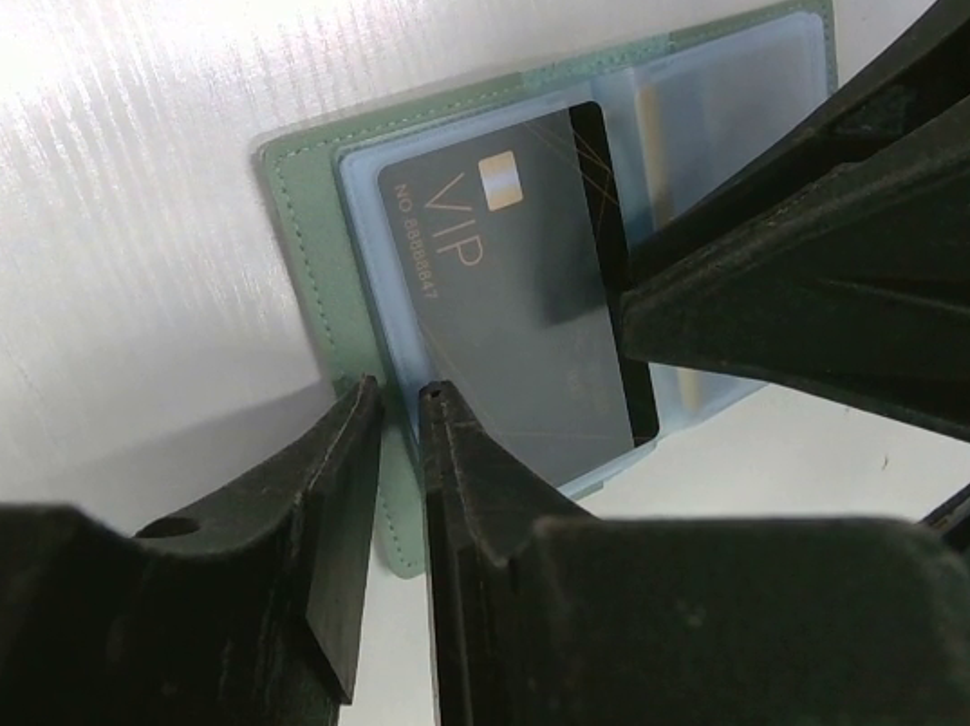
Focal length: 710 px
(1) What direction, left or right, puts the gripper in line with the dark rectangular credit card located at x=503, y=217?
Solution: right
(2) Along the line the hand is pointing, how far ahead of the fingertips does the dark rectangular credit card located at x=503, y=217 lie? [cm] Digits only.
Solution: 3.1
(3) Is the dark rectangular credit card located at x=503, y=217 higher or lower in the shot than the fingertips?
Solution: higher
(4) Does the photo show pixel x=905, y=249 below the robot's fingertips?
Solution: no
